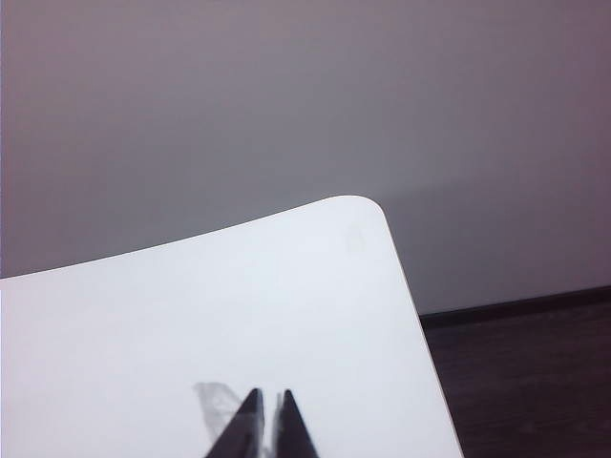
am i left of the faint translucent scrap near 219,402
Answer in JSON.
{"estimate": false}
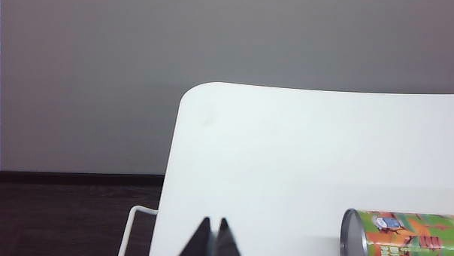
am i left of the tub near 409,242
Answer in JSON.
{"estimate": true}
